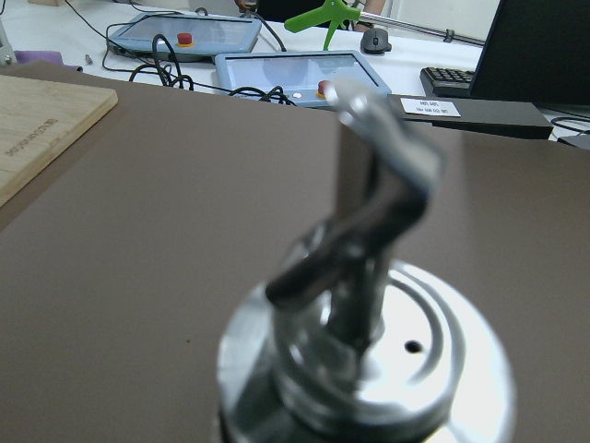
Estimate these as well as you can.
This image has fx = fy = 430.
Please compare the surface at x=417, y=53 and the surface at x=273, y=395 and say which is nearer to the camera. surface at x=273, y=395
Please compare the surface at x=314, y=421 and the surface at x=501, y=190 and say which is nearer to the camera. surface at x=314, y=421
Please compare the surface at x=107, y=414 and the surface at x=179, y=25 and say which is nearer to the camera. surface at x=107, y=414
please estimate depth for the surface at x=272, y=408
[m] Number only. 0.166
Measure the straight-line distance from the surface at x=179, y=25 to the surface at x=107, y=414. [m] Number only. 0.933
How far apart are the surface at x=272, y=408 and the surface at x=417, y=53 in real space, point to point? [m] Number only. 1.007
